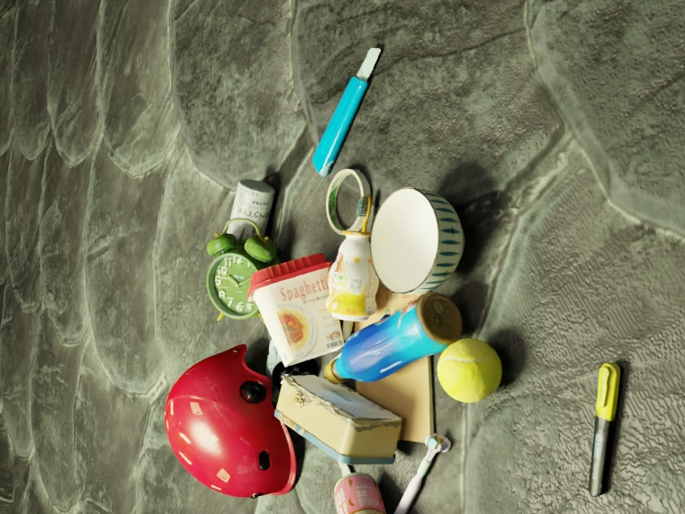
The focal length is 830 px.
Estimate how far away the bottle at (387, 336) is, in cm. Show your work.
Edge pixels: (329, 380), (458, 309)
Physical size across the view ≈ 17.2 cm
Size in pixels = √((458 − 329)² + (380 − 309)²) = 147 px
Depth = focal length × physical size / size in pixels = 830 × 17.2 / 147 = 97.1 cm
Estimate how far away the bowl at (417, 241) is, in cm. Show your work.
Edge pixels: (414, 188), (414, 294)
Physical size across the view ≈ 11.7 cm
Size in pixels = 294 − 188 = 106 px
Depth = focal length × physical size / size in pixels = 830 × 11.7 / 106 = 91.6 cm
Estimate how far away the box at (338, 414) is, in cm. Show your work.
Edge pixels: (279, 388), (395, 453)
Physical size across the view ≈ 16.3 cm
Size in pixels = √((395 − 279)² + (453 − 388)²) = 133 px
Depth = focal length × physical size / size in pixels = 830 × 16.3 / 133 = 101.7 cm
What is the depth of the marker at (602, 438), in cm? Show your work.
Edge pixels: (610, 362), (598, 495)
Physical size across the view ≈ 12.0 cm
Size in pixels = √((610 − 598)² + (495 − 362)²) = 134 px
Depth = focal length × physical size / size in pixels = 830 × 12.0 / 134 = 74.3 cm
